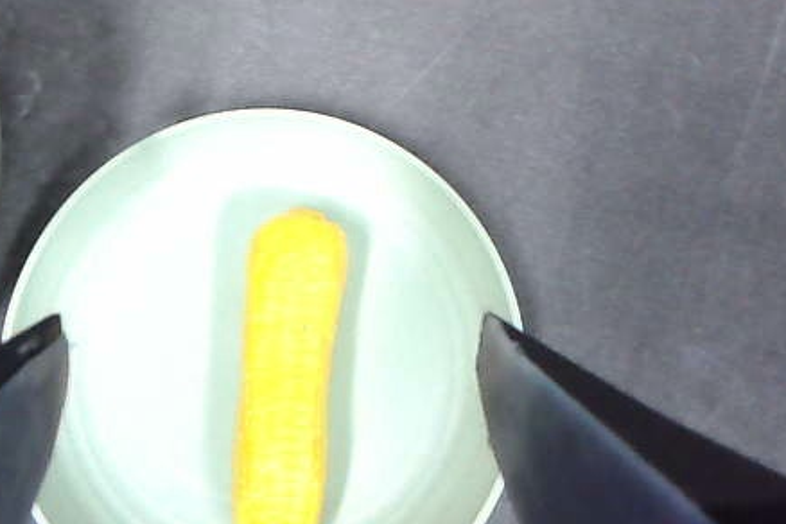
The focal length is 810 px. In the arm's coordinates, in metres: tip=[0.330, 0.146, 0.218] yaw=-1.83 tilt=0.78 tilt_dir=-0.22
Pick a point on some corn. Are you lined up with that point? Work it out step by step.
Corn: pixel (289, 397)
Going straight down, the gripper lands at: (283, 436)
Error right in the picture ~ 0.003 m
Error up in the picture ~ 0.013 m
Picture right, in the arm's axes = (cos(yaw), sin(yaw)) = (cos(-1.83), sin(-1.83)) = (-0.256, -0.967)
Picture up, in the arm's axes = (-sin(yaw), cos(yaw)) = (0.967, -0.256)
Move = error right * picture right + error up * picture up = 0.003 * (-0.256, -0.967) + 0.013 * (0.967, -0.256) = (0.012, -0.006) m
Target = tip + move = (0.330, 0.146) + (0.012, -0.006) = (0.342, 0.140) m
Length of the move = sqrt(0.012**2 + (-0.006)**2) = 0.013 m
Lined up (within 0.02 m)? 0.013 < 0.02, so yes
